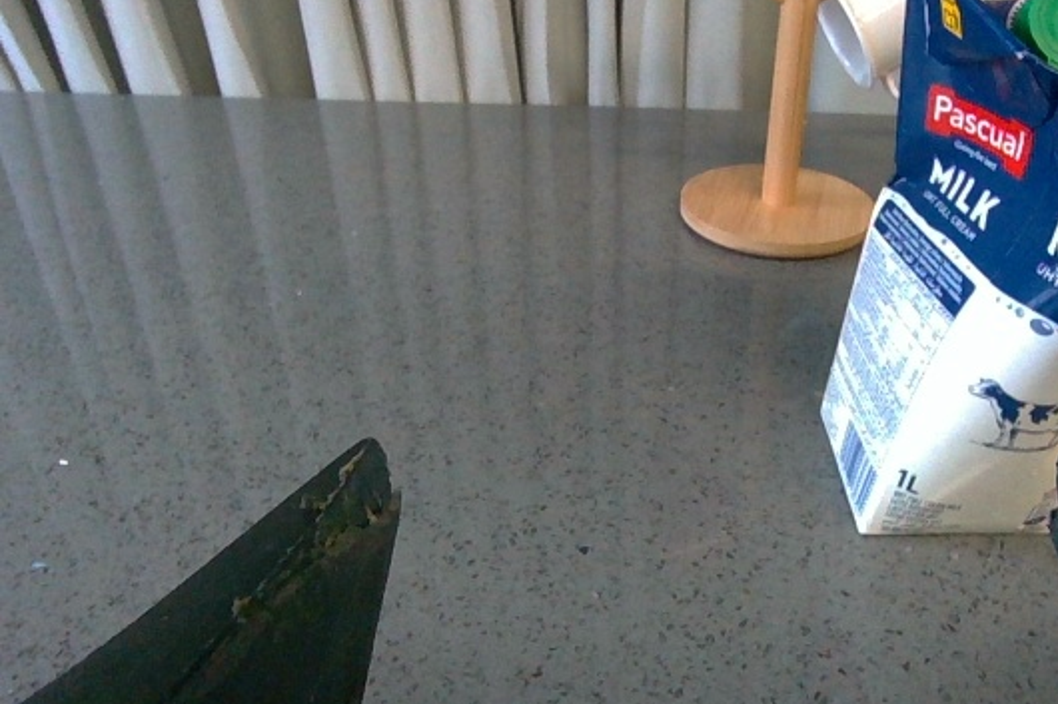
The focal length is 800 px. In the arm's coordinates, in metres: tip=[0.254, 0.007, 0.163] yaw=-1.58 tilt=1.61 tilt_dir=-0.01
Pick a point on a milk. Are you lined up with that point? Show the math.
Milk: at (999, 254)
Where the gripper would land if lowered straight down: below the image
Offset right in the image ≈ 0.098 m
Offset up in the image ≈ 0.128 m
Image right, in the arm's axes = (cos(yaw), sin(yaw)) = (cos(-1.58), sin(-1.58)) = (-0.009, -1.000)
Image up, in the arm's axes = (-sin(yaw), cos(yaw)) = (1.000, -0.009)
Move = offset right × image right + offset up × image up = 0.098 × (-0.009, -1.000) + 0.128 × (1.000, -0.009) = (0.127, -0.099) m
Goal = tip + move = (0.254, 0.007) + (0.127, -0.099) = (0.381, -0.092) m
Length of the move = √(0.127² + (-0.099)²) = 0.161 m
Lined up (within 0.02 m)? 0.161 ≥ 0.02, so no
